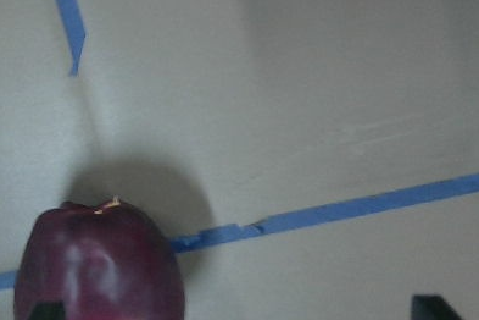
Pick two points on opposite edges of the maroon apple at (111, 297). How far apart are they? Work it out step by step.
Actual size: about 8.0 cm
Edges: (15, 307), (183, 291)
Apparent size = sqrt((183 - 15)^2 + (307 - 291)^2) = 169 px
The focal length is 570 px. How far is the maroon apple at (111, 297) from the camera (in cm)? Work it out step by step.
Depth = focal length * actual size / apparent size = 570 * 8.0 / 169 = 27.0 cm
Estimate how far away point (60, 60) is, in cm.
27.9
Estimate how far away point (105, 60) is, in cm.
27.8
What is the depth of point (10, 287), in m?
0.308
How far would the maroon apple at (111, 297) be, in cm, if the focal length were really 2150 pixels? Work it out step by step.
Depth = focal length * actual size / apparent size = 2150 * 8.0 / 169 = 101.8 cm
